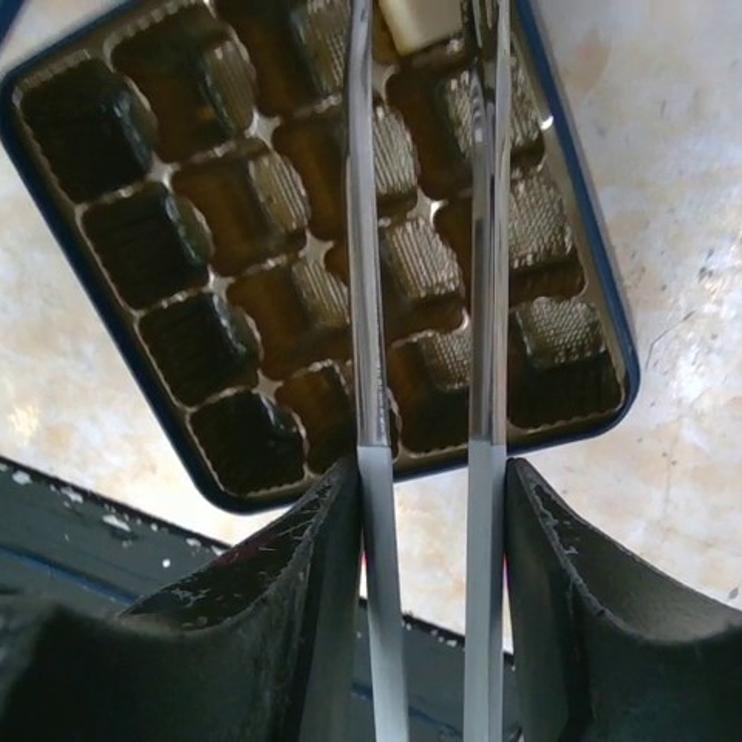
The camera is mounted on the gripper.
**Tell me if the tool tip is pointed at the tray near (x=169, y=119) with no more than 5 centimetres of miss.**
No

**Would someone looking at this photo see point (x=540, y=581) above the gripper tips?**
No

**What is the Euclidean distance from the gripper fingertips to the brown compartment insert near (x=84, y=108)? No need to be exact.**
20 centimetres

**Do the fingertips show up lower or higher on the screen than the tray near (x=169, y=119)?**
Lower

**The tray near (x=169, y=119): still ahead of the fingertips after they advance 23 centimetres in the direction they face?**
No

